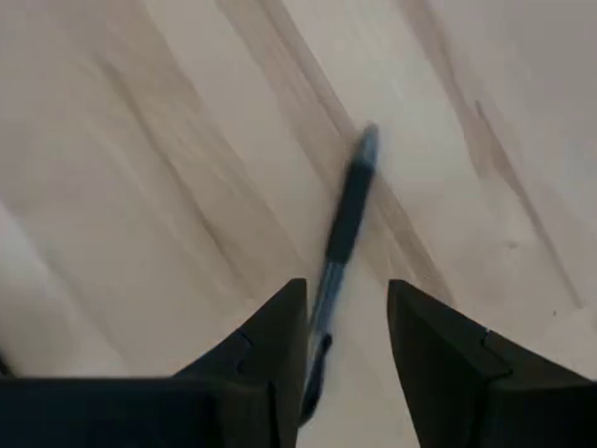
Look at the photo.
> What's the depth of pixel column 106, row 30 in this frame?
15.4cm
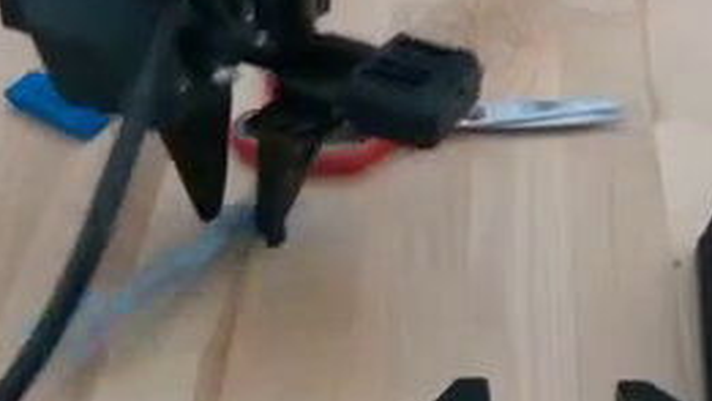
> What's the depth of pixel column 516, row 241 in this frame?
39.0cm
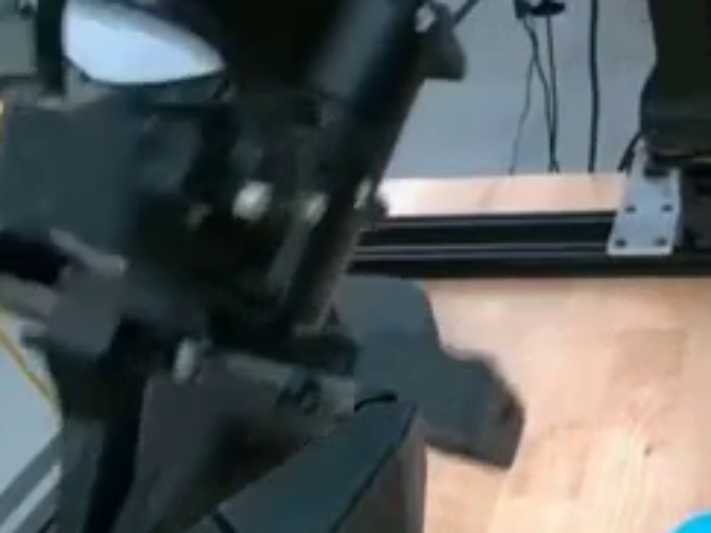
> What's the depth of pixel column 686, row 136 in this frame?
63.2cm
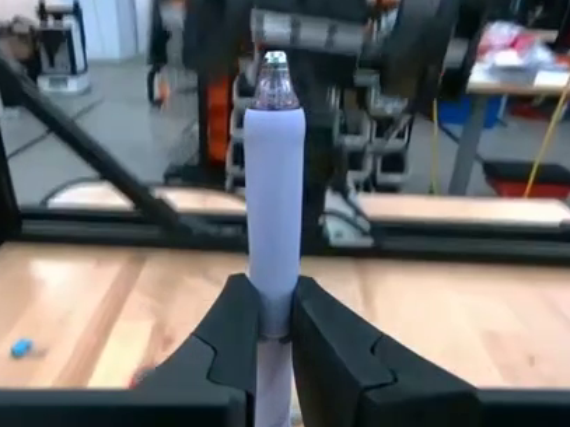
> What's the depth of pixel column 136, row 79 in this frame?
499.8cm
